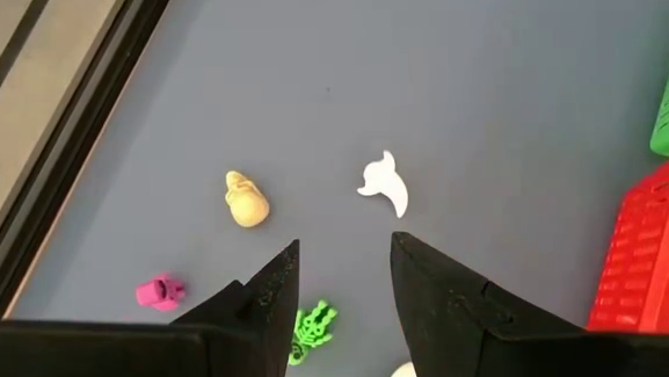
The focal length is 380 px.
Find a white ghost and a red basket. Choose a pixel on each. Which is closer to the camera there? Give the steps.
White ghost: at (384, 182), depth ≈ 20.0 cm
Red basket: at (631, 305), depth ≈ 14.1 cm
Comparison: 14.1 < 20.0
Closer to the camera: red basket
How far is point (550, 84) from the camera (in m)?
0.204
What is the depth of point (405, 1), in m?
0.229
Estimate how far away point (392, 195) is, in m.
0.199
